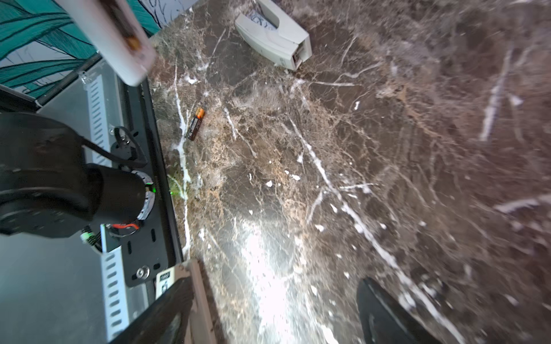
Query: Would you say the remote control near (119, 39) is less than 20 in from the gripper's fingertips? Answer yes or no.
Result: Yes.
